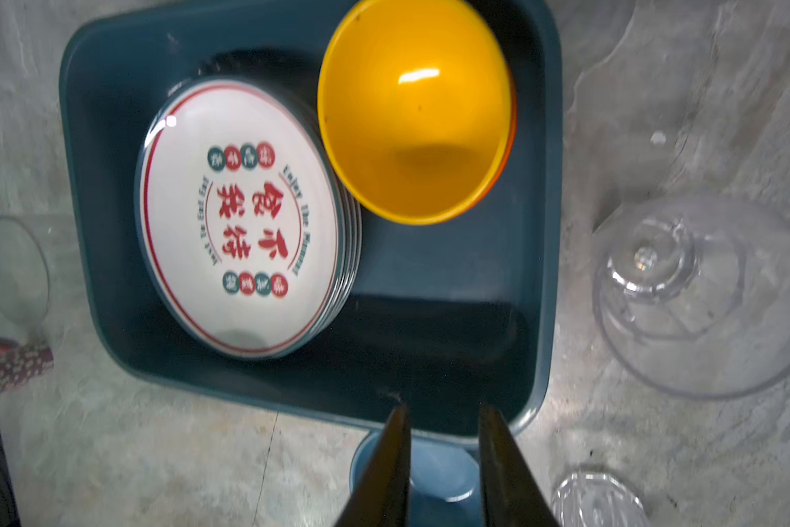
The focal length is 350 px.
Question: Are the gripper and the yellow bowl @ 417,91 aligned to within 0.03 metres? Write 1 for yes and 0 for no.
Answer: 0

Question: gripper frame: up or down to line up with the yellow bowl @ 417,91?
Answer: up

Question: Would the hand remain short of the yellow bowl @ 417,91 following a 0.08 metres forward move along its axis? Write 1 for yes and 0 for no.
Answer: 1

